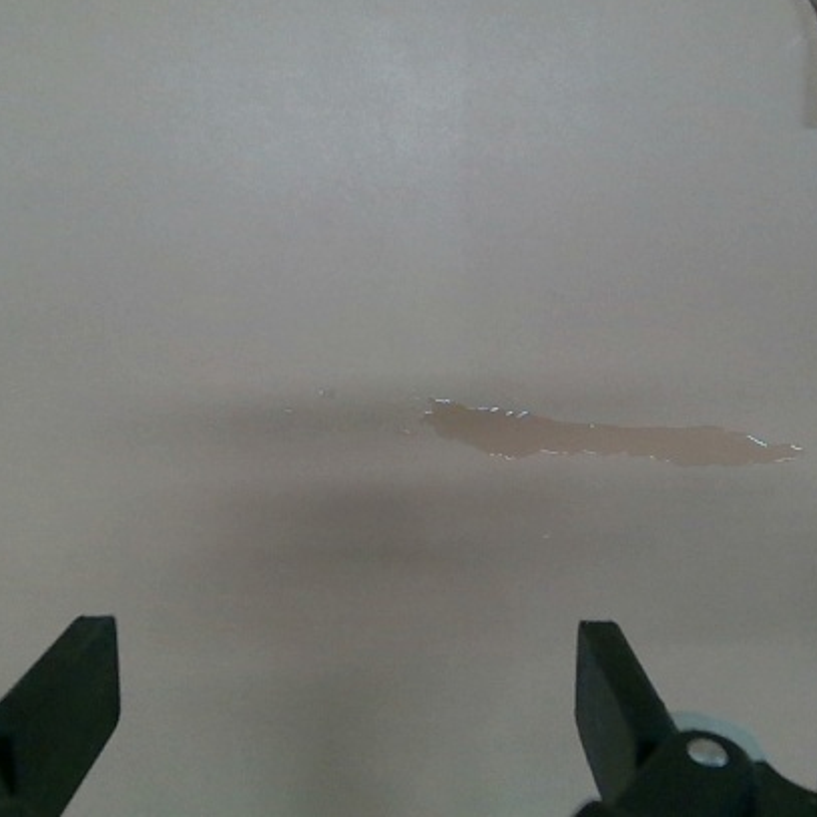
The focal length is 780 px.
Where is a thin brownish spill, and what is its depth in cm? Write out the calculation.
Location: (506, 434)
Endpoints: (425, 423), (793, 459)
Size in pixels = sqrt((793 - 425)^2 + (459 - 423)^2) = 370 px
True size: about 27.6 cm
Depth = focal length * true size / size in pixels = 780 * 27.6 / 370 = 58.2 cm
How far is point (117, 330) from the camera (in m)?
0.572
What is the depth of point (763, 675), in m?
0.604
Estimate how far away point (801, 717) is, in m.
0.609
